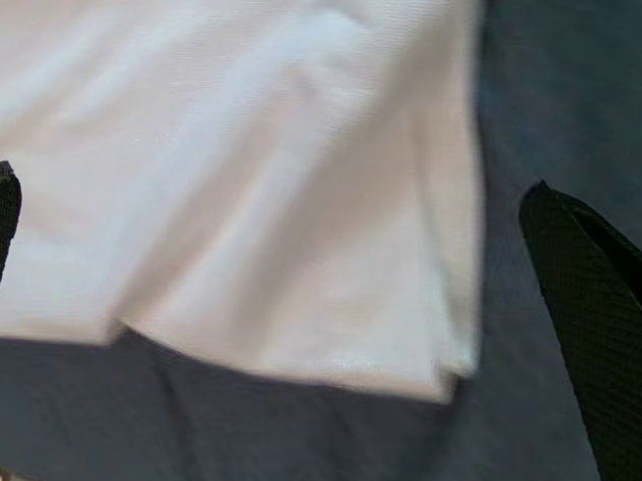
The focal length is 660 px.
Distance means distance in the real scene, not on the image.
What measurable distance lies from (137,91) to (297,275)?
0.070 metres

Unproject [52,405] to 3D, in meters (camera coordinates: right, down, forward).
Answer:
(-0.111, 0.069, 0.264)

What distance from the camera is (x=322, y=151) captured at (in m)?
0.163

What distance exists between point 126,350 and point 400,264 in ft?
0.370

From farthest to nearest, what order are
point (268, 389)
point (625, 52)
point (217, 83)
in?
point (268, 389)
point (217, 83)
point (625, 52)

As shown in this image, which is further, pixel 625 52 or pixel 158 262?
pixel 158 262

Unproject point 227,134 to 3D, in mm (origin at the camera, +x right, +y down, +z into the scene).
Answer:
(-25, -28, 171)

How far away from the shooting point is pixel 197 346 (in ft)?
0.615

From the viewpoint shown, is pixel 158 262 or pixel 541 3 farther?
pixel 158 262

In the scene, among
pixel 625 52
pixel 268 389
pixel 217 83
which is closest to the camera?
pixel 625 52

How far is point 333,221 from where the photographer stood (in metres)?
0.171

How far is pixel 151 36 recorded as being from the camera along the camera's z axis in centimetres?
18.1

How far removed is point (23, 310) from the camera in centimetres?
21.1

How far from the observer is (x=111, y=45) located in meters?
0.185

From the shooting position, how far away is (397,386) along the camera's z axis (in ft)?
0.583

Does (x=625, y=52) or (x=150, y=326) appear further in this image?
(x=150, y=326)

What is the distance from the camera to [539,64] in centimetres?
15.4

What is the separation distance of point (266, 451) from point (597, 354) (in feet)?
0.493

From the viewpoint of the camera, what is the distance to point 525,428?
184 millimetres

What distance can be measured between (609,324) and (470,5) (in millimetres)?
84

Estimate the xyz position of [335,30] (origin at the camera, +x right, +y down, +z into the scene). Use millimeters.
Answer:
(3, -49, 153)

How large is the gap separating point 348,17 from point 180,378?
137 millimetres

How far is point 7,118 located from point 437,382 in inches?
5.97
